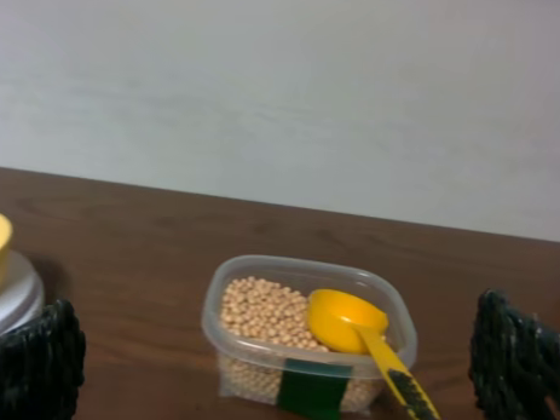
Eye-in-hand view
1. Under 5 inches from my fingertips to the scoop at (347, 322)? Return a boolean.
false
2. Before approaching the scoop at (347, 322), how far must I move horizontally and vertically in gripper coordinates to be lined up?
right: 2.2 inches, down: 5.1 inches
